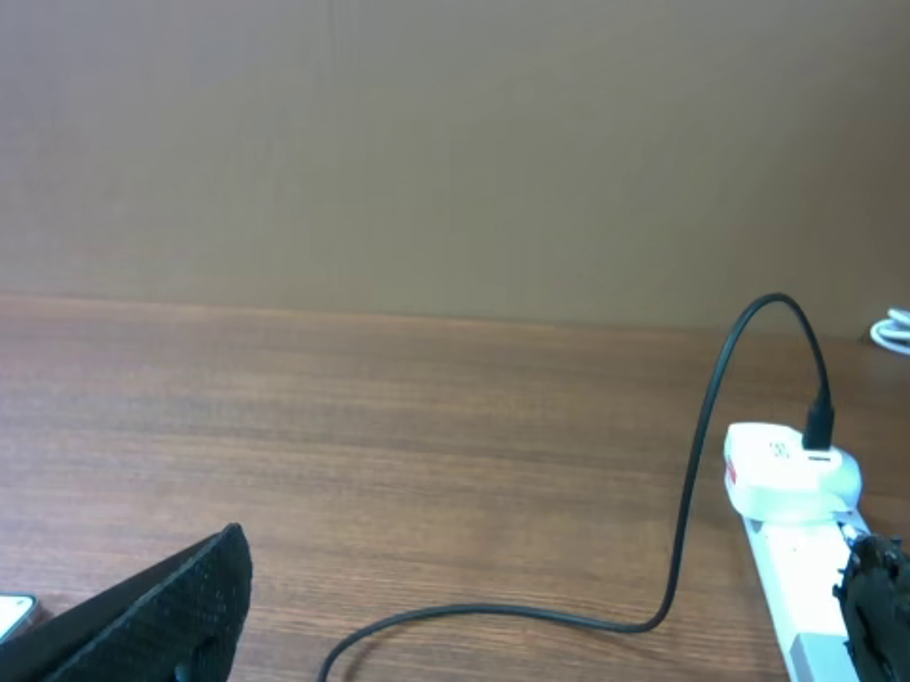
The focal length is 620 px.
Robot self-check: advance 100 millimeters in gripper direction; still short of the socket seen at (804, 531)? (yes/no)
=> yes
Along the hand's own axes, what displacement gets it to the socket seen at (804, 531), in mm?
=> right 141 millimeters, then down 165 millimeters, then forward 192 millimeters
